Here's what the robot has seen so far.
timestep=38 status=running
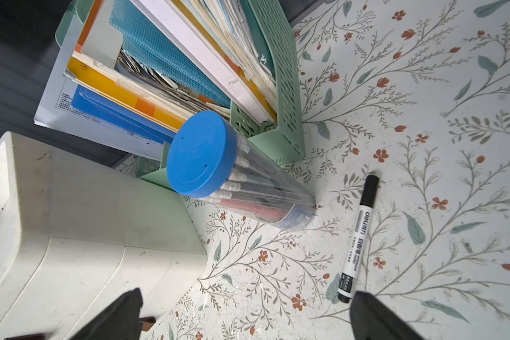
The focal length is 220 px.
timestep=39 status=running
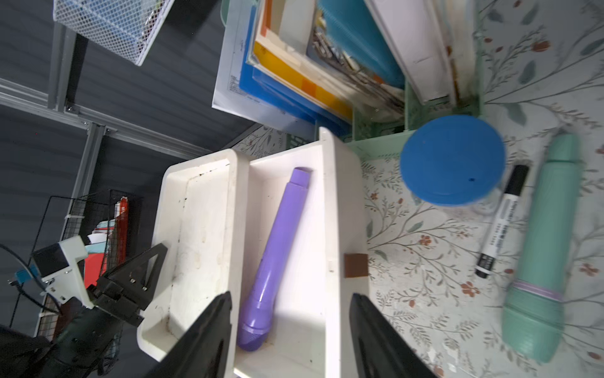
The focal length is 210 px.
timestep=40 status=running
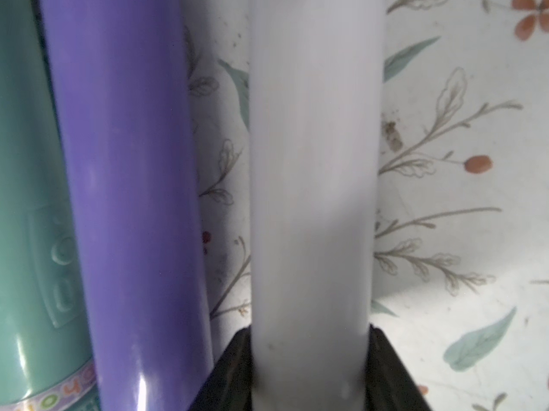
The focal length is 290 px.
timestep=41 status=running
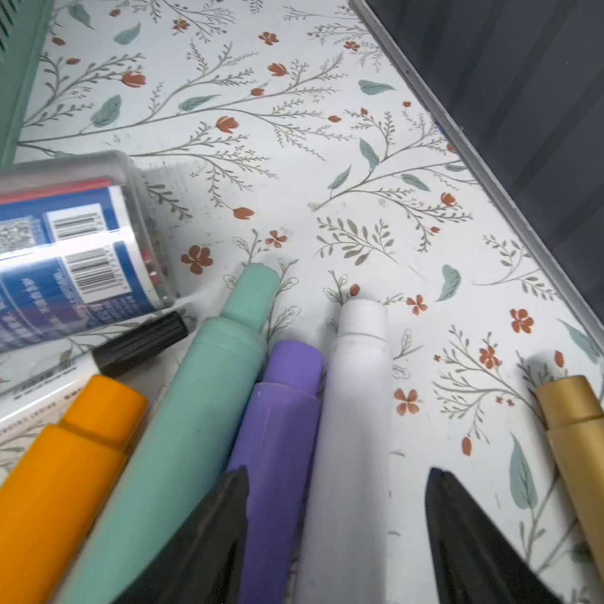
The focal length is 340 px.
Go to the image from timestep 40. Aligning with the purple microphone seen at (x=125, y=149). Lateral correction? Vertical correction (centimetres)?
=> 5.0 cm left; 6.0 cm up
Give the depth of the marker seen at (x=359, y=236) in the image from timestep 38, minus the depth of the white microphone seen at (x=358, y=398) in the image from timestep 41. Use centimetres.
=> 11.6 cm
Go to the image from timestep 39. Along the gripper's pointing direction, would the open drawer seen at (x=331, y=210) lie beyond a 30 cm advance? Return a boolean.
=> false
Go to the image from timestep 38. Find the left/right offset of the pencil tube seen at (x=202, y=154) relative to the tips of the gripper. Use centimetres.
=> 3.7 cm left
